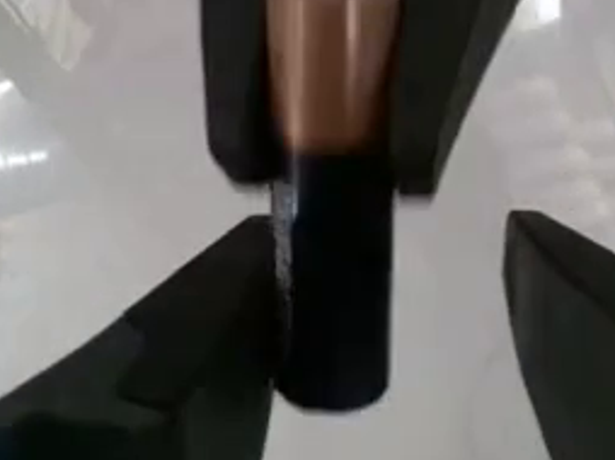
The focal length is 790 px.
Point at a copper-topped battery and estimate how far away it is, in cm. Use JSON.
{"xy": [330, 13], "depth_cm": 7.8}
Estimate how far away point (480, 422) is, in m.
0.284
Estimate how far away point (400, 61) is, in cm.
8.0
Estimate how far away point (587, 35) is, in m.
0.385
